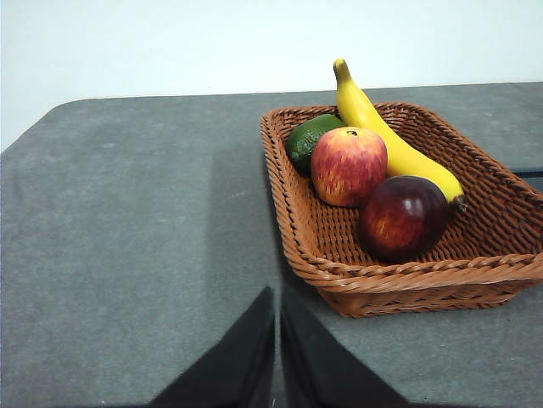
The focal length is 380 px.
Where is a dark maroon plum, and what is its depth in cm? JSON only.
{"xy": [403, 218], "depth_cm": 27.2}
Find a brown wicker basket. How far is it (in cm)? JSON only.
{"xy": [399, 275], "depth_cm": 21.5}
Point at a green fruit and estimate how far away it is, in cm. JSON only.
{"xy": [307, 138], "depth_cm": 39.2}
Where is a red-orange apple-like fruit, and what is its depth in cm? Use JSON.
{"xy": [348, 166], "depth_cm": 32.9}
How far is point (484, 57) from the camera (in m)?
0.73
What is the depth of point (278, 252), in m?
0.33
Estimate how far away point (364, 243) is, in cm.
30.5
